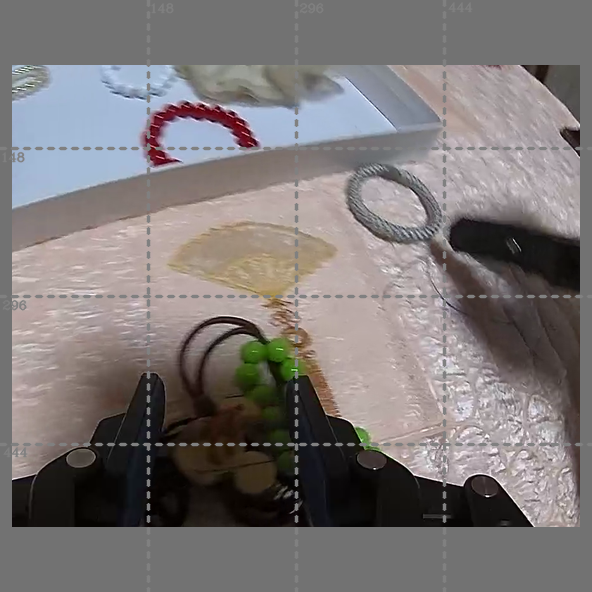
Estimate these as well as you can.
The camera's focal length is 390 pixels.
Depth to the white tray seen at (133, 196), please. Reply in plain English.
Maybe 15.6 centimeters.
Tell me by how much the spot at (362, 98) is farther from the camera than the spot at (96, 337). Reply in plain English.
13.4 centimeters farther.
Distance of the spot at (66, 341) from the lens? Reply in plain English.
Its depth is about 13.3 centimeters.
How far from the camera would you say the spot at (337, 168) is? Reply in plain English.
21.2 centimeters, roughly.
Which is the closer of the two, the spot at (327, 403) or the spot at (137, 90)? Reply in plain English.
The spot at (327, 403) sits closer.
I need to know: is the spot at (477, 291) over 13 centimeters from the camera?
Yes
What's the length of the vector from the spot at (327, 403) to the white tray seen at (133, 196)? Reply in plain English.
approx 12.0 centimeters
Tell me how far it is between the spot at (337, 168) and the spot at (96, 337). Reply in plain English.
About 15.4 centimeters.
